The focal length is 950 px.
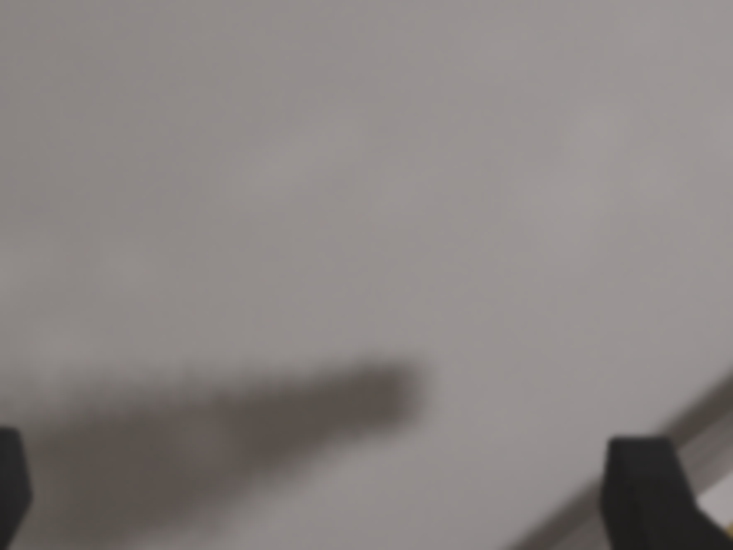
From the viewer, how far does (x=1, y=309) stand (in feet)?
0.491

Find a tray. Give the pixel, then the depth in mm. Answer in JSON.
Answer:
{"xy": [339, 91], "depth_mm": 129}

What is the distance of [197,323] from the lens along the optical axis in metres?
0.148

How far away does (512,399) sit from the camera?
0.151 meters

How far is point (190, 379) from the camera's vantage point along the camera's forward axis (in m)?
0.154

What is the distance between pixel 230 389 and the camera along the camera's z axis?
0.154 meters
